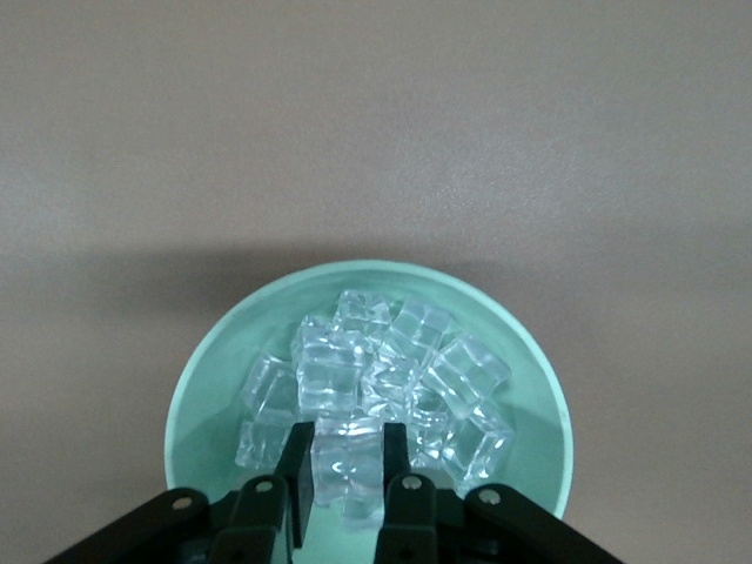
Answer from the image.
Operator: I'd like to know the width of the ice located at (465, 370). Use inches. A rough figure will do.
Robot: 1 inch
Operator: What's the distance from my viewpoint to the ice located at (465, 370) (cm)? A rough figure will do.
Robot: Its depth is about 17 centimetres.
